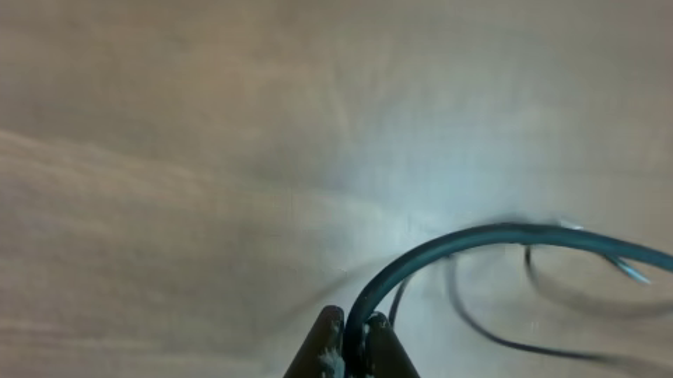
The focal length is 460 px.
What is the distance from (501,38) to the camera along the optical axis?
17.88 inches

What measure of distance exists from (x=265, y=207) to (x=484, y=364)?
0.253m

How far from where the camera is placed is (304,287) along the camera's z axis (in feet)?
1.408

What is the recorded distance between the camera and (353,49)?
452 mm

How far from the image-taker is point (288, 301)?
0.428 metres

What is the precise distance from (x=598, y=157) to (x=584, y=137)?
2.4cm

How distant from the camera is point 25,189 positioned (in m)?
0.436

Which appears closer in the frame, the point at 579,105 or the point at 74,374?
the point at 74,374

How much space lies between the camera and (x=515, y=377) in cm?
42.3

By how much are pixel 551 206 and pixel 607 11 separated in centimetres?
22.0

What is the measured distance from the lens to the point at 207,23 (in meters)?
0.453

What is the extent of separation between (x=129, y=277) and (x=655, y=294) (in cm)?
50.3

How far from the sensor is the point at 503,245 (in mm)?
434

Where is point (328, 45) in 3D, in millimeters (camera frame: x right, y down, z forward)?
(-8, -144, 452)

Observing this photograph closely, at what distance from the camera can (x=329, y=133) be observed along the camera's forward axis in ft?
1.455

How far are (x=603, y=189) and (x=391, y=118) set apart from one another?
0.738 feet

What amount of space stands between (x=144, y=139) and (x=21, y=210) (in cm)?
12.8

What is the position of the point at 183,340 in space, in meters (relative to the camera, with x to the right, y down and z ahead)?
(-0.138, 0.137, 0.424)

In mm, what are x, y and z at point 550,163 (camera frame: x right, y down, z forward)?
(214, -26, 442)
